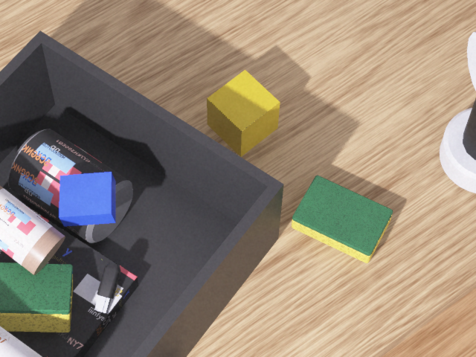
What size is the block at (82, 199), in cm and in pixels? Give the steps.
Actual size ≈ 5.3 cm
Edge pixels: (60, 201), (115, 197)
Size in pixels = sqrt((115 - 60)^2 + (201 - 197)^2) = 55 px
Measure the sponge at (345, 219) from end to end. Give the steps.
Actual size ≈ 9.0 cm
Edge pixels: (302, 199), (381, 237)
Size in pixels = sqrt((381 - 302)^2 + (237 - 199)^2) = 88 px
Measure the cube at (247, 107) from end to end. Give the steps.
Actual size ≈ 7.4 cm
Edge pixels: (219, 136), (266, 89)
Size in pixels = sqrt((266 - 219)^2 + (136 - 89)^2) = 66 px
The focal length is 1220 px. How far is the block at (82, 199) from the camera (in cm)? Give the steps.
Distance = focal length * actual size / size in pixels = 1220 * 5.3 / 55 = 117.6 cm
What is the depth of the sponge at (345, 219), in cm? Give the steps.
Distance = focal length * actual size / size in pixels = 1220 * 9.0 / 88 = 124.8 cm
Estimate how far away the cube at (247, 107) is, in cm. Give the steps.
Distance = focal length * actual size / size in pixels = 1220 * 7.4 / 66 = 136.8 cm
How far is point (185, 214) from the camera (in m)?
1.27
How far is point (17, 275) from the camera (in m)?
1.16
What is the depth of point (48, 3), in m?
1.40
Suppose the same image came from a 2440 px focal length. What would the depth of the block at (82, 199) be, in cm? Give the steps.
Distance = focal length * actual size / size in pixels = 2440 * 5.3 / 55 = 235.1 cm
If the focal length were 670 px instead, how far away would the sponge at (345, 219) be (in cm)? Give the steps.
Distance = focal length * actual size / size in pixels = 670 * 9.0 / 88 = 68.5 cm
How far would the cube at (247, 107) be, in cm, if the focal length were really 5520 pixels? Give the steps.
Distance = focal length * actual size / size in pixels = 5520 * 7.4 / 66 = 618.9 cm
